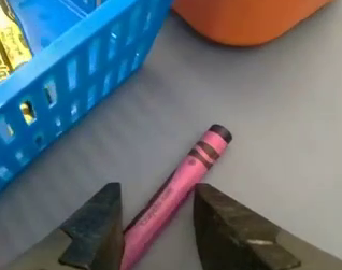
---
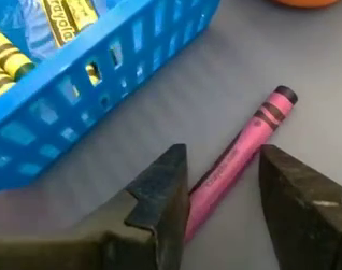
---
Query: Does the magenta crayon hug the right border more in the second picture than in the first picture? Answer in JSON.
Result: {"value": "yes"}
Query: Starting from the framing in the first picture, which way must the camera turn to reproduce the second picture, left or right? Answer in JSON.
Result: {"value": "left"}
